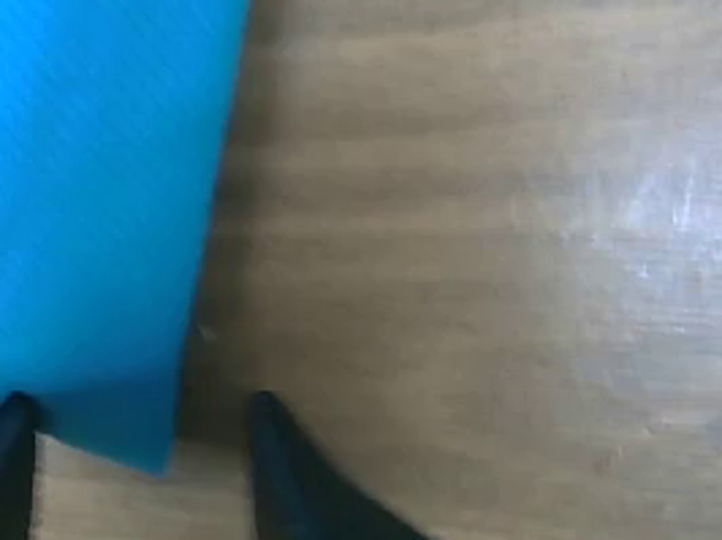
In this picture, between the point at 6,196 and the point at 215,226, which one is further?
the point at 215,226

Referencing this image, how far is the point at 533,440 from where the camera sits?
15.0 cm

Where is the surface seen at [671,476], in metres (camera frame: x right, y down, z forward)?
(0.041, 0.028, 0.150)

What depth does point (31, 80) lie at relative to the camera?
0.364ft

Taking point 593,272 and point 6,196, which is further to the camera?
point 593,272

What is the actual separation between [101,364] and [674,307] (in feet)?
0.24

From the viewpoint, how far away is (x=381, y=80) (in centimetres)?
13.2

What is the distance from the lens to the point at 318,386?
0.489 ft

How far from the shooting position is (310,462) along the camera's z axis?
4.55 inches

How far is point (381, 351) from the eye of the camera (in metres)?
0.15

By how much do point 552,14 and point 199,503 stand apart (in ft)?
0.28

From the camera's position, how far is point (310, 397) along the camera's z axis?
0.491ft

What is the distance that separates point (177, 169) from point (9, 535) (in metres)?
0.05

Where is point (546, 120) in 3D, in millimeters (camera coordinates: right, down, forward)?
(22, -18, 133)

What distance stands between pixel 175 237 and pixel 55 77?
0.02 meters

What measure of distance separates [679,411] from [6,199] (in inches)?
3.54

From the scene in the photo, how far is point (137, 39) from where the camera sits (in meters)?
0.11

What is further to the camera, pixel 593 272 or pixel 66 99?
pixel 593 272

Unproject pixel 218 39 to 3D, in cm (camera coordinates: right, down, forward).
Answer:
(-1.6, -2.5, 11.6)

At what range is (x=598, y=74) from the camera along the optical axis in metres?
0.13

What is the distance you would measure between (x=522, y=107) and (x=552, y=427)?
0.04 meters
